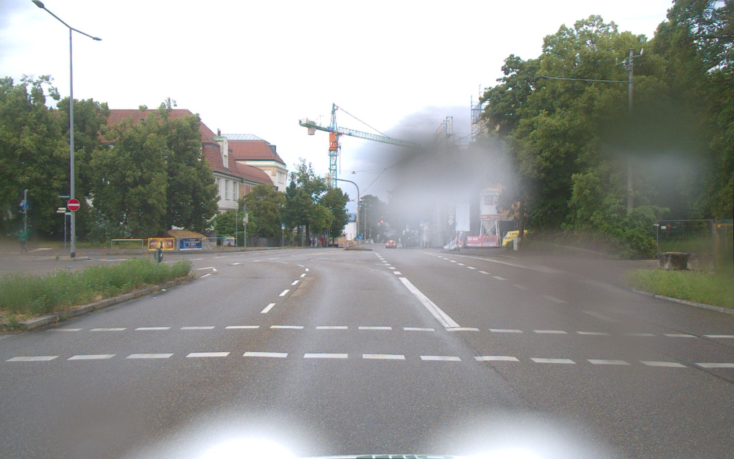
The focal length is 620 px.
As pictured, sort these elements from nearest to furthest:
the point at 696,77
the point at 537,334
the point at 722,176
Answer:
the point at 537,334, the point at 696,77, the point at 722,176

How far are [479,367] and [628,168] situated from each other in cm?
3060

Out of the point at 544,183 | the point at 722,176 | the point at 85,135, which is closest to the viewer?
the point at 722,176

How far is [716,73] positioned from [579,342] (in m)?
13.1

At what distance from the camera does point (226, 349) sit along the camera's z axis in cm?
776

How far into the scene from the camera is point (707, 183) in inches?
796

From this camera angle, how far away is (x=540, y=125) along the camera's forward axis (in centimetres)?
3768

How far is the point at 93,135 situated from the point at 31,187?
12.6 meters

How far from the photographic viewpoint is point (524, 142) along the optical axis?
40801mm

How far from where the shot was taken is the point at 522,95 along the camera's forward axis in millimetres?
43725

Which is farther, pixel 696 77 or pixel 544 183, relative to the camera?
pixel 544 183

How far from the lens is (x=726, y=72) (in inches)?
703

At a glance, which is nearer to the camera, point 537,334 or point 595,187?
point 537,334

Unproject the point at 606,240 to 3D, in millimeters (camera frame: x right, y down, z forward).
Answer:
(12820, 771, 33942)

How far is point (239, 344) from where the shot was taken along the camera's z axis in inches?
319

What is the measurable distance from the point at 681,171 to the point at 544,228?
23.6m

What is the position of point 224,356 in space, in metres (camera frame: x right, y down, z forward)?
(-1.77, 1.48, 7.33)

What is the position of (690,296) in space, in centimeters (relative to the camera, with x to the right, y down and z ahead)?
(757, 161, 1470)

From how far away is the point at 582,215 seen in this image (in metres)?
37.9

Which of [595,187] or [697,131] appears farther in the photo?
[595,187]

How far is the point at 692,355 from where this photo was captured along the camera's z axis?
810 cm

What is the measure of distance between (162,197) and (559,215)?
32.3m

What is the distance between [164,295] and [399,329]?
784 cm
